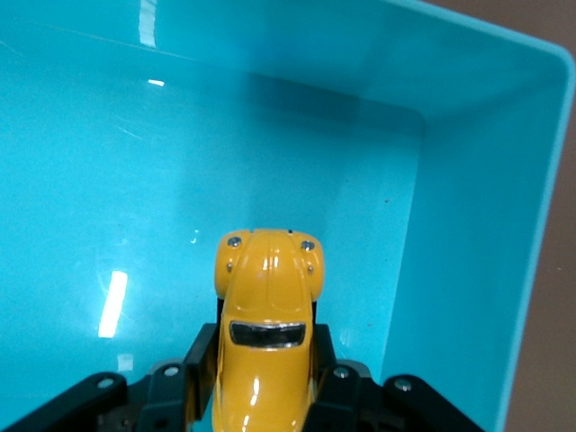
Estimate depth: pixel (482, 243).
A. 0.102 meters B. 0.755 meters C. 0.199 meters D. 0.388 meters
C.

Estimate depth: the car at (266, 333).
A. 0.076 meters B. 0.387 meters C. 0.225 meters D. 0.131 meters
D.

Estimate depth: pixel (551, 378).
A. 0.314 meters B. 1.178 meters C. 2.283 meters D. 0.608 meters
A.

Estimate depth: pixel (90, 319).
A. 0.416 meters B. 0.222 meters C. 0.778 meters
B.

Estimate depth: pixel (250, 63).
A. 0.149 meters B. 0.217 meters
B.

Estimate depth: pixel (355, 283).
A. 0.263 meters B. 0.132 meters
A.

